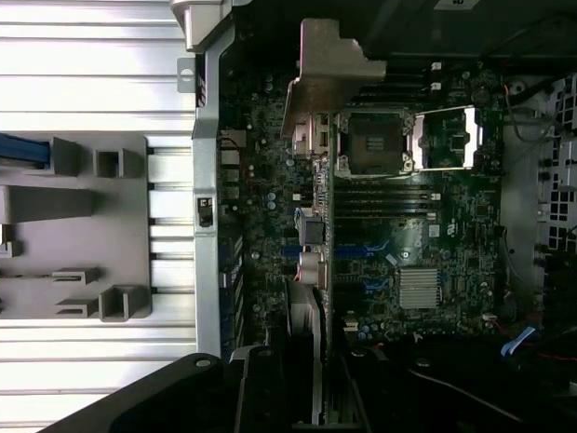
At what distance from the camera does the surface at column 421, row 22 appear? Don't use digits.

Thirteen inches.

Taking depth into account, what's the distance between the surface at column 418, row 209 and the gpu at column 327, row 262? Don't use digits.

Twelve inches.

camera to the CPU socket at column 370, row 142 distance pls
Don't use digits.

Sixteen inches.

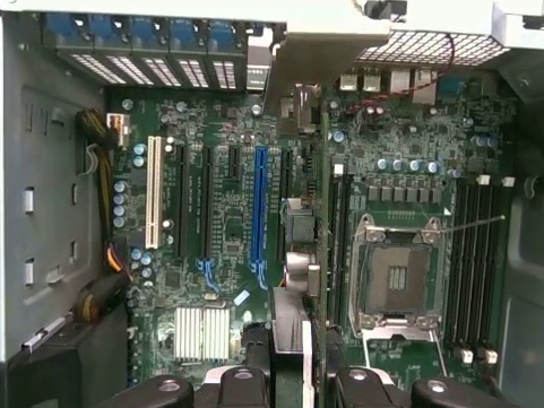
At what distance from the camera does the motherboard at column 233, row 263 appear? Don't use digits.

Fourteen inches.

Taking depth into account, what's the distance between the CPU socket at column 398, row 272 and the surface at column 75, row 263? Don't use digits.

Ten inches.

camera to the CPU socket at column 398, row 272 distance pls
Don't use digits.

Fourteen inches.

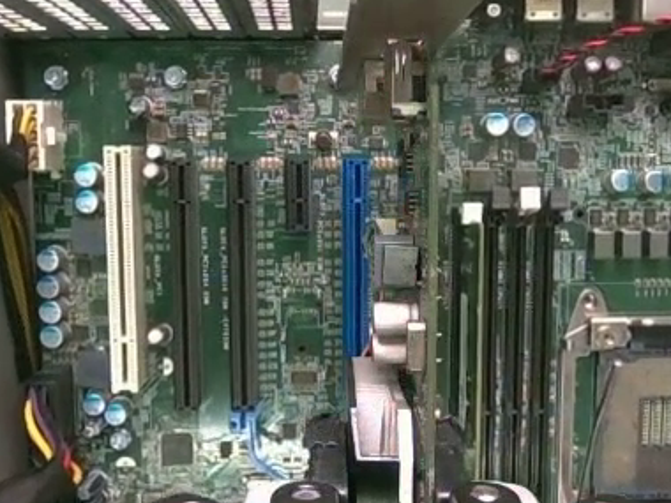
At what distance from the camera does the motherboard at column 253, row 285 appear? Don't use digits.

Ten inches.

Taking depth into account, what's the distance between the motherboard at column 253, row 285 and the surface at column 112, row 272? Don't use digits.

Two inches.

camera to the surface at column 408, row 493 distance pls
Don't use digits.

Five inches.

